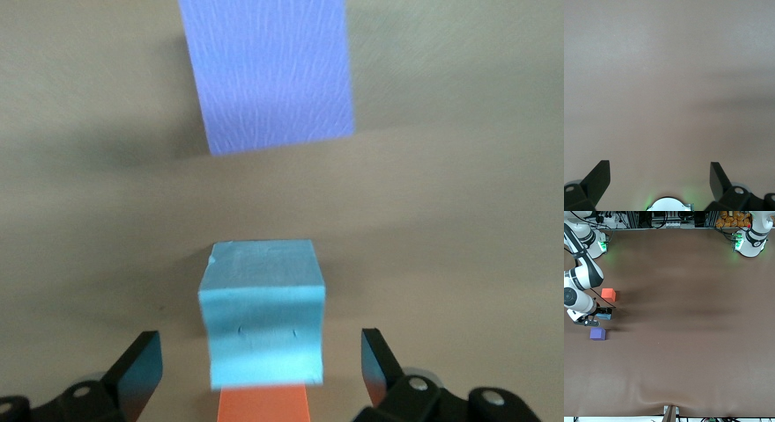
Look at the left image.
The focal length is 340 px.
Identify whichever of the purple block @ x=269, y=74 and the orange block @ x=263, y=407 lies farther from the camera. the orange block
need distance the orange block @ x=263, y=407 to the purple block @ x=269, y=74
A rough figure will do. 22 centimetres
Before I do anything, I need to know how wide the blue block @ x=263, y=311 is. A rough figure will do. 6 centimetres
